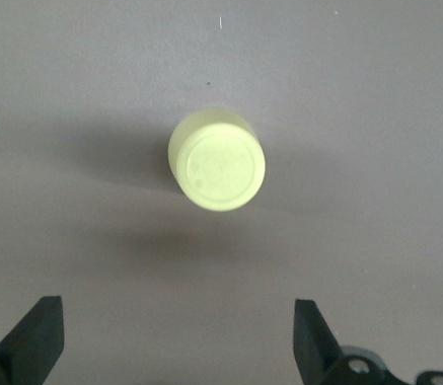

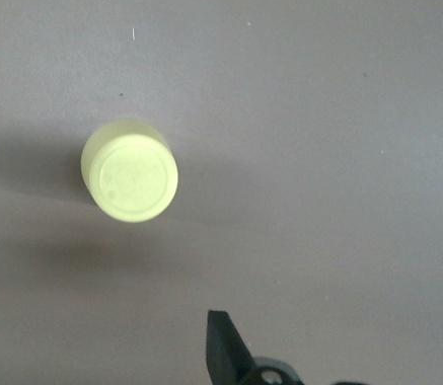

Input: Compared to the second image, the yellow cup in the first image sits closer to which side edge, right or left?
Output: right
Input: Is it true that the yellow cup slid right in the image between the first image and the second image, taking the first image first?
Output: no
